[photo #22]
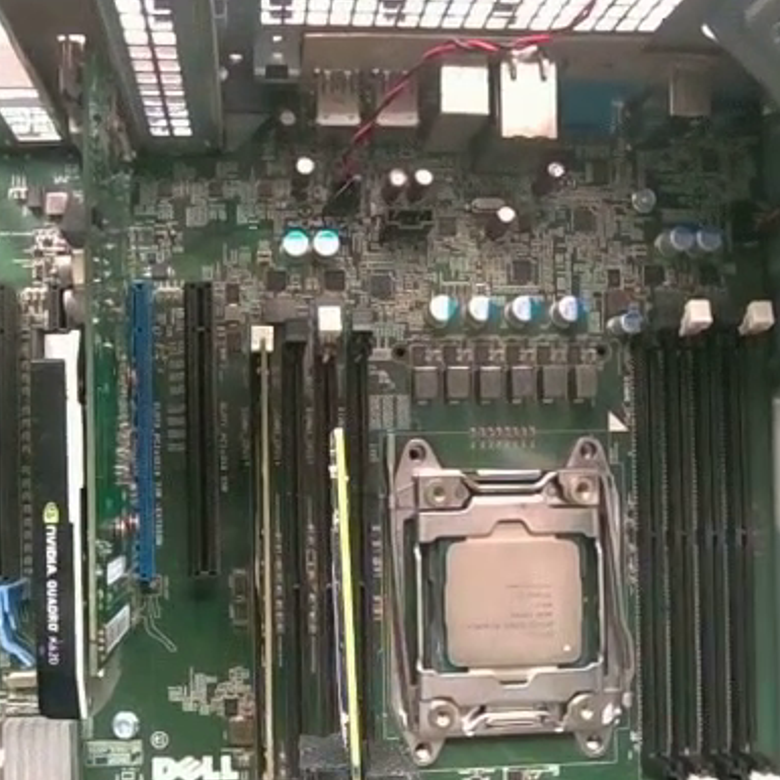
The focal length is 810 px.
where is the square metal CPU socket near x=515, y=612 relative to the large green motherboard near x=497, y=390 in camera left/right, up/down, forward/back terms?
Right: 0.2 in / down: 2.7 in / back: 0.1 in.
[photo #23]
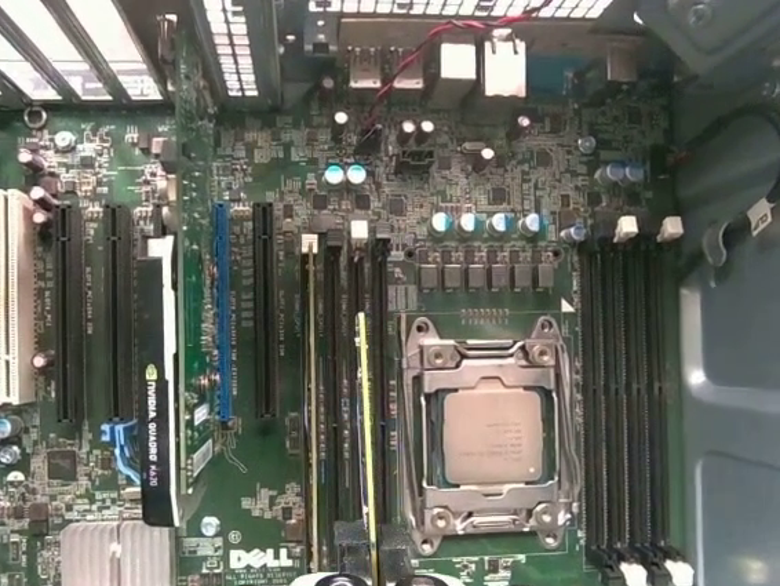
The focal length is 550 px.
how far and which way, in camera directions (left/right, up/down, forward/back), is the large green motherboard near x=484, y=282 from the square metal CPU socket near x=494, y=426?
Left: 0.1 in / up: 2.5 in / forward: 0.2 in.
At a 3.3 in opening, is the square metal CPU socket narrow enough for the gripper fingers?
Yes.
